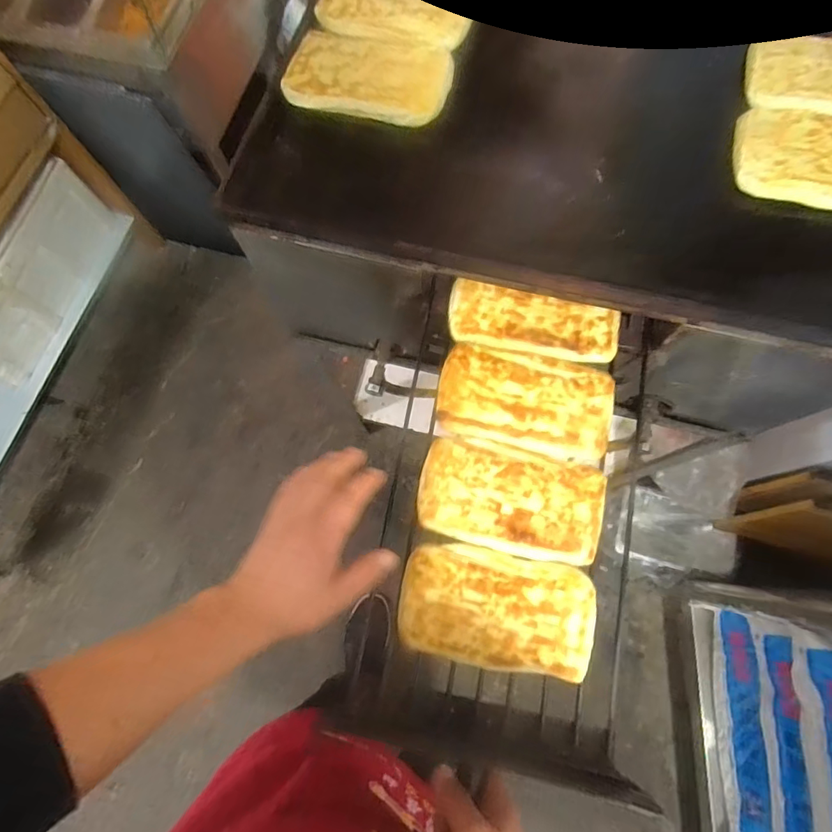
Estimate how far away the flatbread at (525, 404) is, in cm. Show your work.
Opposite edges: (437, 385), (612, 423)
Physical span ≈ 17.5 cm
Span in pixels = √((612 - 437)² + (423 - 385)²) = 179 px
Focal length ≈ 500 px
Distance from the camera = focal length · physical span / span in pixels = 500 · 17.5 / 179 = 48.9 cm
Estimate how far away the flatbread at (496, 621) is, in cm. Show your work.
Opposite edges: (400, 589), (595, 630)
Physical span ≈ 17.7 cm
Span in pixels = √((595 - 400)² + (630 - 589)²) = 199 px
Distance from the camera = focal length · physical span / span in pixels = 500 · 17.7 / 199 = 44.5 cm
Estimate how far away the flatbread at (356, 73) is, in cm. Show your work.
Opposite edges: (288, 63), (450, 93)
Physical span ≈ 17.3 cm
Span in pixels = √((450 - 288)² + (93 - 63)²) = 165 px
Distance from the camera = focal length · physical span / span in pixels = 500 · 17.3 / 165 = 52.4 cm
